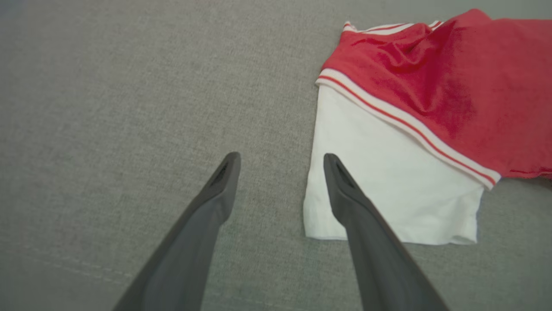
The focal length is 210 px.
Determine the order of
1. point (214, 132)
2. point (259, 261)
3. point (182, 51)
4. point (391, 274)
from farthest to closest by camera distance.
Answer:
point (182, 51), point (214, 132), point (259, 261), point (391, 274)

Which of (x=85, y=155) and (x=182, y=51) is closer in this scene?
(x=85, y=155)

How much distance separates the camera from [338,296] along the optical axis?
0.419 ft

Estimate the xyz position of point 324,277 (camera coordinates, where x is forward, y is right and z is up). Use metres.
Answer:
(0.130, 0.031, -0.080)

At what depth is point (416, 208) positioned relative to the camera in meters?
0.153

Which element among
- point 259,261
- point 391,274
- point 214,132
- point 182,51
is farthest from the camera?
point 182,51

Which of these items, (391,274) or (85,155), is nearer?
(391,274)

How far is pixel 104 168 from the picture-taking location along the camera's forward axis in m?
0.129

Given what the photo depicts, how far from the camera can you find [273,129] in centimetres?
15.7

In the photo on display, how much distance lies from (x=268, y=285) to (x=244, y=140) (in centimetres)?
9.3

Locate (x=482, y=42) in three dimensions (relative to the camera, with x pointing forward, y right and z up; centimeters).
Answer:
(16.0, 16.7, 8.6)

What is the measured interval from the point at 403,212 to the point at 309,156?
78mm

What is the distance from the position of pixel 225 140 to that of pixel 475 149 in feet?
0.664

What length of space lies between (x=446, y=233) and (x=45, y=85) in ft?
1.023

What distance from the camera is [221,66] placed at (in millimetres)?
172

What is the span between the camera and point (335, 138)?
0.161 metres

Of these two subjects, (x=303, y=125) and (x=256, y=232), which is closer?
(x=256, y=232)

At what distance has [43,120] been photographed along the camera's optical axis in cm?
13.2

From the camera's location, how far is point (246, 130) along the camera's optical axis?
15.3cm

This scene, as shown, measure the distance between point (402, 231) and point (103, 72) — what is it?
24.7cm

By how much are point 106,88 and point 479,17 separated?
0.306 meters

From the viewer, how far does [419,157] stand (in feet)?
0.552

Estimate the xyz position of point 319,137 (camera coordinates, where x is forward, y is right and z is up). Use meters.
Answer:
(0.159, 0.033, 0.009)
